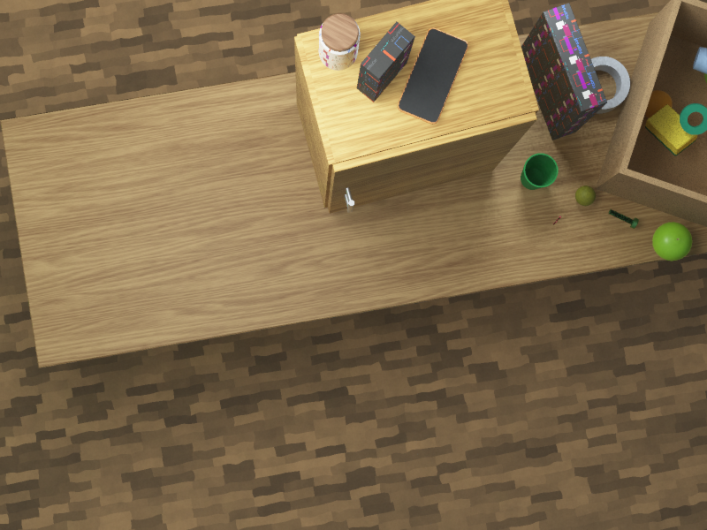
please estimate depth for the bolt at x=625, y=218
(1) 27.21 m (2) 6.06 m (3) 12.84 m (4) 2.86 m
4
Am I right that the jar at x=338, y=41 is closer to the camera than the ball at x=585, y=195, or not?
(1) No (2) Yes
2
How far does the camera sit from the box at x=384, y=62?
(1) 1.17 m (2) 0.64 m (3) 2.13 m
3
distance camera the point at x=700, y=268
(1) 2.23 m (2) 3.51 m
2
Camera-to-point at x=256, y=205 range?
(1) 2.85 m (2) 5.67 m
1
